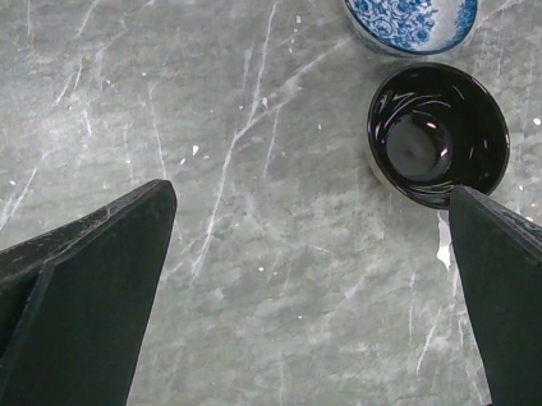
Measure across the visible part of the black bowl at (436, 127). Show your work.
Real span ≈ 11.1 cm
Edges: (376, 95), (501, 178)
Apparent span = √((501 − 376)² + (178 − 95)²) = 150 px
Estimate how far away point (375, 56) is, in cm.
44.2
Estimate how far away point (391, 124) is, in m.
0.41
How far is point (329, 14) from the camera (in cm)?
44.3
